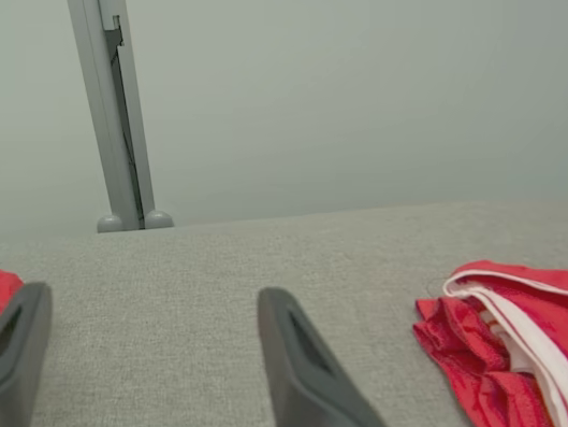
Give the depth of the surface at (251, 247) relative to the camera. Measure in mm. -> 404 mm
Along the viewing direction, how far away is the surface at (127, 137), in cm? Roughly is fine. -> 70 cm
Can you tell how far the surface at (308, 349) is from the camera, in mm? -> 92 mm
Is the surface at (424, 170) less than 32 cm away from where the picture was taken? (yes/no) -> no
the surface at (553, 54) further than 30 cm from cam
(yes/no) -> yes
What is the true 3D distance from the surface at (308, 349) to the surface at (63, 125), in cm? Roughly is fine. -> 66 cm
